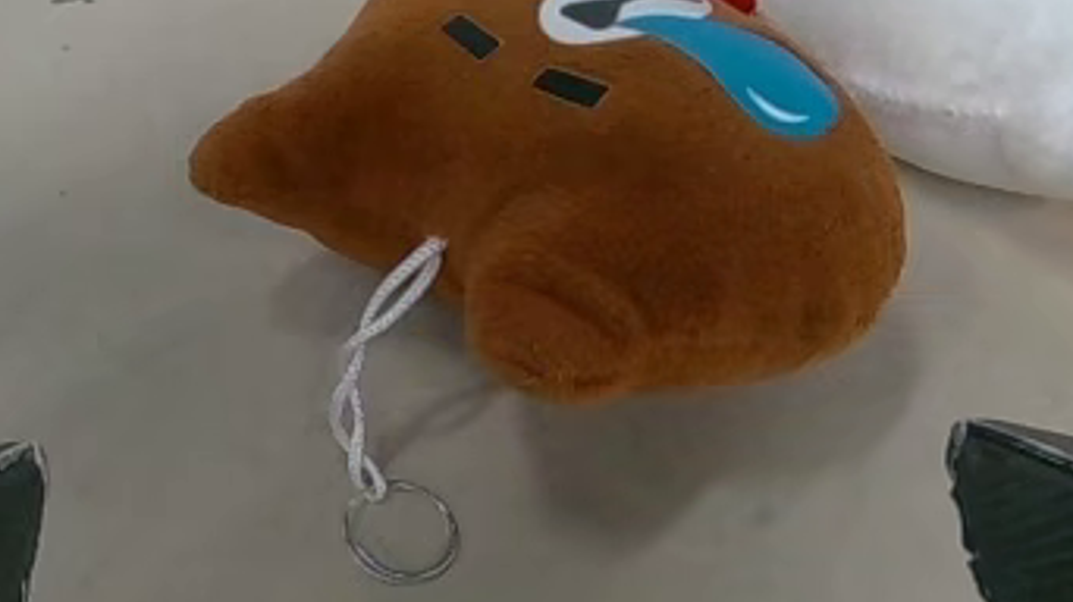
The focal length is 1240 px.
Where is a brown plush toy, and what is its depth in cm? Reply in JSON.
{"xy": [660, 202], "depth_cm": 17.0}
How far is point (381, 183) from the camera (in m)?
0.188
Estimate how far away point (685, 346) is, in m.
0.173
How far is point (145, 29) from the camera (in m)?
0.251
